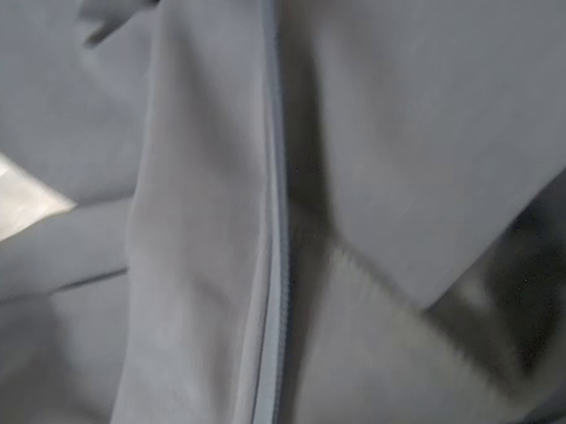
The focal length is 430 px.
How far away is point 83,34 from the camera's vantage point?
18.2 cm

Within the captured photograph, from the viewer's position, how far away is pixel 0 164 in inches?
8.14

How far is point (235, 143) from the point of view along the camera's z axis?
126 millimetres

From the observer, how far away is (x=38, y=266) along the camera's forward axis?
20.6 cm

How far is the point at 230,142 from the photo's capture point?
0.415 feet

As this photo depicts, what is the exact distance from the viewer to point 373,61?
12.2 cm

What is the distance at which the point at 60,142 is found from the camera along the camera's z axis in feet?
0.648

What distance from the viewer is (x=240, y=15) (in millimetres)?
129

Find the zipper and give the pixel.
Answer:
(280,259)
